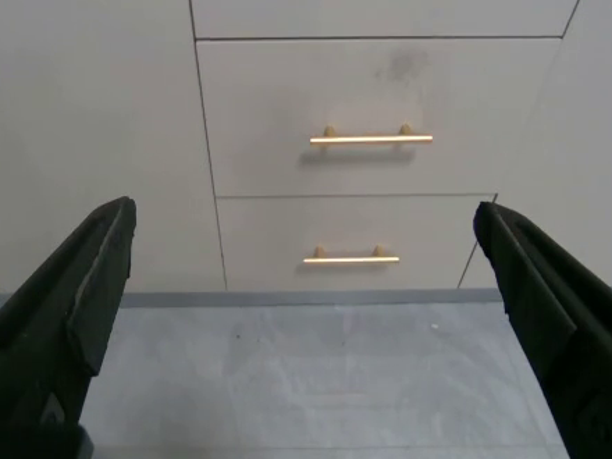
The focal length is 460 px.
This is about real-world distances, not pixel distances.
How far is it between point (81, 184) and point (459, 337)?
0.712 m

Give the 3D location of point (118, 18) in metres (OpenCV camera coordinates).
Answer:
(-0.201, -0.226, 0.475)

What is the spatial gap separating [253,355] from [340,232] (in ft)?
0.904

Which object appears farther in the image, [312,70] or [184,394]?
[184,394]

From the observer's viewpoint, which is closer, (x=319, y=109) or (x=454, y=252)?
(x=319, y=109)

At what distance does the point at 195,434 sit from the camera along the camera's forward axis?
2.357 ft

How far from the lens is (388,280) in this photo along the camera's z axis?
0.845 metres

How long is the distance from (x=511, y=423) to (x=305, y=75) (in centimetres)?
65.5

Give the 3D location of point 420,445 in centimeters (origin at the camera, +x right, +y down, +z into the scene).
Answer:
(18.2, 34.6, 74.7)

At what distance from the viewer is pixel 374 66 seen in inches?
21.32

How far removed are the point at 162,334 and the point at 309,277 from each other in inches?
11.35

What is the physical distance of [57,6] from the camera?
460 millimetres

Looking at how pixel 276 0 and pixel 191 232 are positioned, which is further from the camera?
pixel 191 232

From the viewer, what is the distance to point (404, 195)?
0.694 metres

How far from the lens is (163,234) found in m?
0.705

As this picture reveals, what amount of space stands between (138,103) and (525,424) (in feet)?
2.556

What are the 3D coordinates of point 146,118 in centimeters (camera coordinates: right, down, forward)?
(-20.0, -13.9, 56.2)

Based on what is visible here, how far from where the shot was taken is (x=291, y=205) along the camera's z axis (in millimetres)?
686

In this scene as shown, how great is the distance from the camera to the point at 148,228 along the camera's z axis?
693 mm

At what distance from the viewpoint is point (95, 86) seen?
0.526 m

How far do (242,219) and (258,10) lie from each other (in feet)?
1.008
